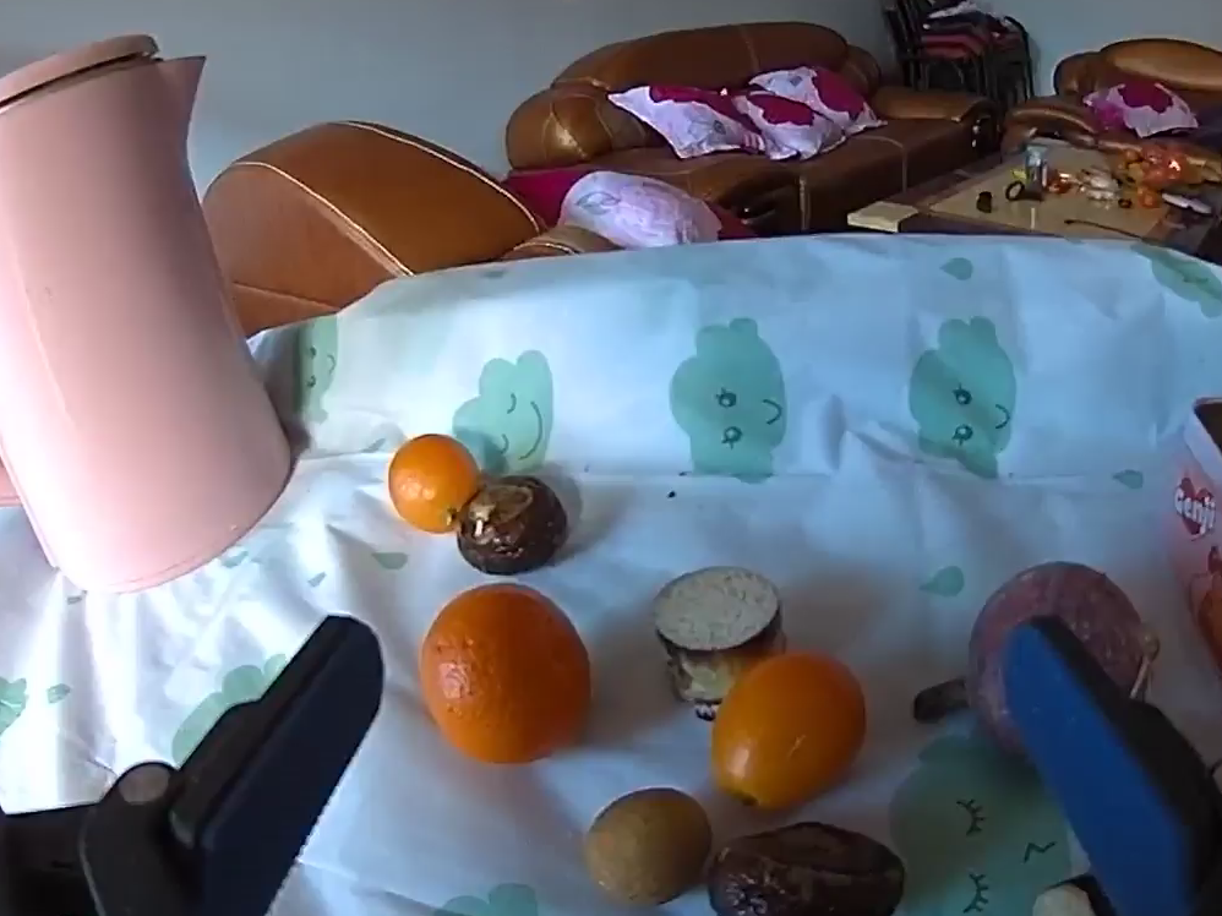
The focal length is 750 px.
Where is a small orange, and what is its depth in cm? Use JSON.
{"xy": [431, 481], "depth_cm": 26.0}
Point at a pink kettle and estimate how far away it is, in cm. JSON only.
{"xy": [86, 320], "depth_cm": 21.3}
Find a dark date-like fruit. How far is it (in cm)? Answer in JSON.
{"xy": [805, 889], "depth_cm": 11.3}
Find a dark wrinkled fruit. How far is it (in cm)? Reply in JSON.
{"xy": [511, 524], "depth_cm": 24.2}
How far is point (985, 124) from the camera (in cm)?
322.9
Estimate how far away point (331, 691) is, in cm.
8.5
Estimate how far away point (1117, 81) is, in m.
3.081
